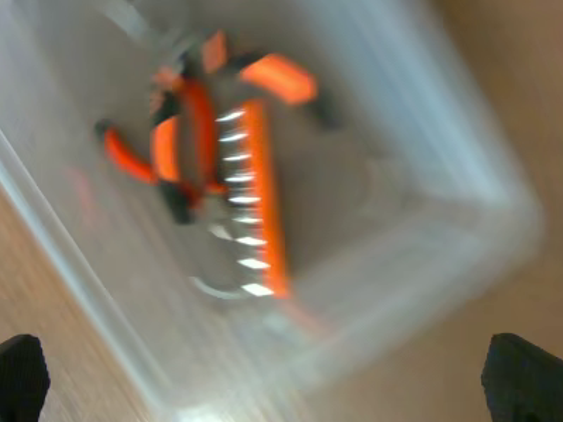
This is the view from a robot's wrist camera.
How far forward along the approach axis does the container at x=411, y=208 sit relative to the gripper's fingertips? 191 mm.
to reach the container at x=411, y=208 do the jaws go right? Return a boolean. true
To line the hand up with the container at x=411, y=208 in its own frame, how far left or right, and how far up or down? Right: 97 mm, then down: 61 mm.
